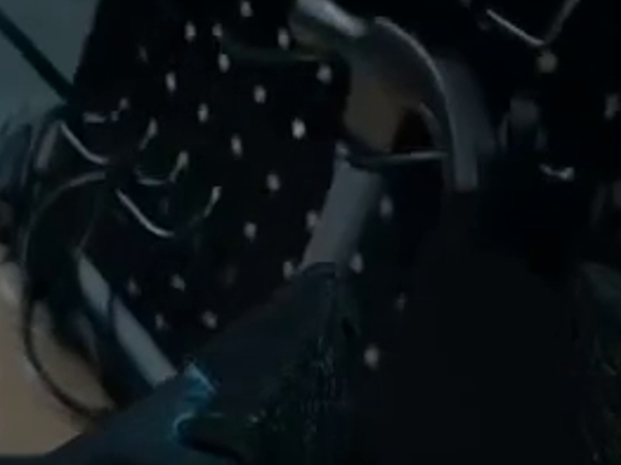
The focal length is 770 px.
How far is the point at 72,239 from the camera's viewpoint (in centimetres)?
48.0

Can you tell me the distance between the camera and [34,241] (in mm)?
463

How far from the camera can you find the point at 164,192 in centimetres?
45.1

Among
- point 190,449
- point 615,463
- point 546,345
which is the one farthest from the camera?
point 546,345

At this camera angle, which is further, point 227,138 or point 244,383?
point 227,138

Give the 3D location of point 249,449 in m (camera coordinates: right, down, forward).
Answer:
(-0.005, 0.017, 0.064)

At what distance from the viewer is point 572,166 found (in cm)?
28.4

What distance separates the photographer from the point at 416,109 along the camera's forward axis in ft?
0.796

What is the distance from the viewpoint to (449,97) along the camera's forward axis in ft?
0.770

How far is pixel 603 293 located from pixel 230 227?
13.27 inches

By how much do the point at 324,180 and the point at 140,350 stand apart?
0.602 ft

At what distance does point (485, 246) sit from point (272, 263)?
0.127 metres

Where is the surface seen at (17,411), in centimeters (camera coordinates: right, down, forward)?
(-16.2, 9.9, 45.4)

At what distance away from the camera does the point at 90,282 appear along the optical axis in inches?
19.80

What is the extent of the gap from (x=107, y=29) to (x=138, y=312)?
17.3 centimetres

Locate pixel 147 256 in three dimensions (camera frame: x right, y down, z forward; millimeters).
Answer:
(-96, 13, 472)

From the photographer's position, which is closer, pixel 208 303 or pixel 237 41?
pixel 237 41

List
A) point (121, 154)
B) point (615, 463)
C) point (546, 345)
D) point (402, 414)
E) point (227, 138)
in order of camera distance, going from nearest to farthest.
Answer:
point (615, 463) < point (546, 345) < point (402, 414) < point (227, 138) < point (121, 154)

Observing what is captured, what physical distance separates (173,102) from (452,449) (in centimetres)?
23.8

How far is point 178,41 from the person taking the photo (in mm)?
428

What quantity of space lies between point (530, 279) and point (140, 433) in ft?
0.864

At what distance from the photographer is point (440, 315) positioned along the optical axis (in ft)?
1.113

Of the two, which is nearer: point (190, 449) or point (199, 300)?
point (190, 449)
